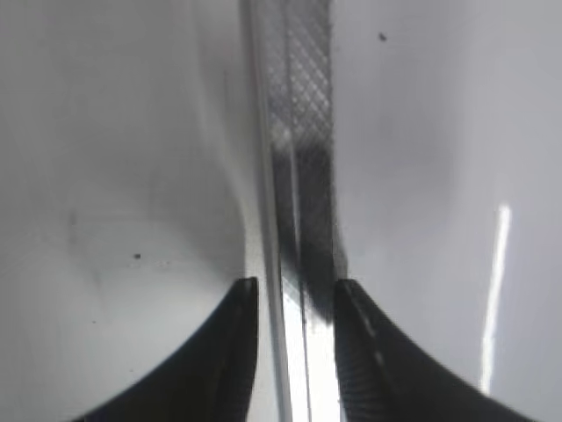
Need the closer of the spot at x=303, y=132 and the point at x=159, y=314 to the camera. spot at x=303, y=132
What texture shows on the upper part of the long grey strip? A fine crosshatched texture.
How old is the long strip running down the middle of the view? Can't tell from the photo.
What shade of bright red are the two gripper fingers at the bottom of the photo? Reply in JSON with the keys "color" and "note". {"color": "black", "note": "The gripper fingers are not red; they look black."}
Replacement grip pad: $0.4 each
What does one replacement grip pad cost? $0.4
How far from the camera would you say the point at x=408, y=320 is? [centimeters] Roughly is fine. Digits only. 14
